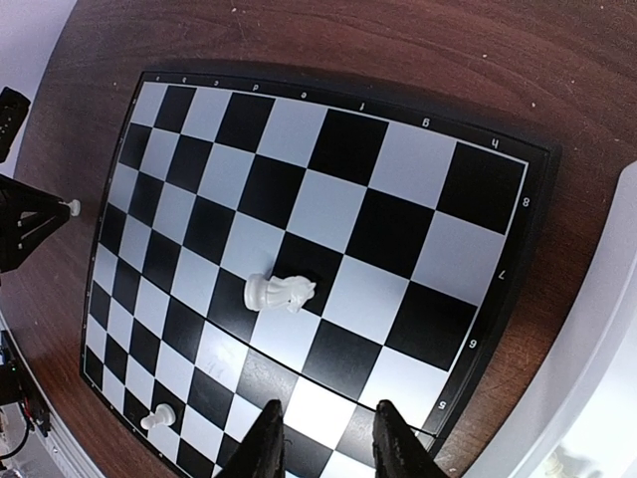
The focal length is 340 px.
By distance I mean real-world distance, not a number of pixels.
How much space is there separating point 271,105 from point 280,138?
21 mm

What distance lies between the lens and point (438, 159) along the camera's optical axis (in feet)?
0.449

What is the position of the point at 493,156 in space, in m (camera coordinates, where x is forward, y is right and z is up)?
(0.128, 0.071, 0.033)

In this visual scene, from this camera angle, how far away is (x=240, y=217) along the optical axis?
0.173 metres

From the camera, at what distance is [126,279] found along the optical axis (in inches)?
8.24

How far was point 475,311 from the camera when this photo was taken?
0.424 feet

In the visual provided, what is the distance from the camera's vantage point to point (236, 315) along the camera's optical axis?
0.564 ft

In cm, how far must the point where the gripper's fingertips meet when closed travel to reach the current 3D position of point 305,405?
7.2

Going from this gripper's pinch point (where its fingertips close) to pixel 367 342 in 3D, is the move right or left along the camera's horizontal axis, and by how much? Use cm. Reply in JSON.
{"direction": "right", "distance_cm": 1.8}

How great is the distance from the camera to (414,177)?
0.140m

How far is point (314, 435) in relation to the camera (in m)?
0.153

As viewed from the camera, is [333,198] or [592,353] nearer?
[592,353]

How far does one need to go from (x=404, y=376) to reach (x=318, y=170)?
0.103 metres

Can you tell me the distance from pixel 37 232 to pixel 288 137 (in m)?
0.251

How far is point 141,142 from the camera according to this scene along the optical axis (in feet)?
0.687

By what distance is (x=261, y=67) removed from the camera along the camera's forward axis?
0.630ft

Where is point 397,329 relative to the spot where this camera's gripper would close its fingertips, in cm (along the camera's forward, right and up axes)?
(4.9, 3.0, 1.4)

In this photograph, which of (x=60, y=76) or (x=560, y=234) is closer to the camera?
(x=560, y=234)

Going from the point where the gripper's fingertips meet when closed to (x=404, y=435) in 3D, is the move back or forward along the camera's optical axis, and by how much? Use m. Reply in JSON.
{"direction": "back", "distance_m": 0.022}

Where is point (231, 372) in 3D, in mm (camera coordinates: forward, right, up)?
(172, -51, -76)

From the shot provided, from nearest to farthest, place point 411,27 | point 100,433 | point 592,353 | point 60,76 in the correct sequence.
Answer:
point 592,353 < point 411,27 < point 100,433 < point 60,76

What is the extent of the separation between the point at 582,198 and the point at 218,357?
0.206 metres

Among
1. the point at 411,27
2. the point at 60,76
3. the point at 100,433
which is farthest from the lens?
the point at 60,76

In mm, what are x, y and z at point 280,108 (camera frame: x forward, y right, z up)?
(166, -23, 66)

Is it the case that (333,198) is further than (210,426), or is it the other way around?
(210,426)

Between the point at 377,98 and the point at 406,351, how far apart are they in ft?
0.377
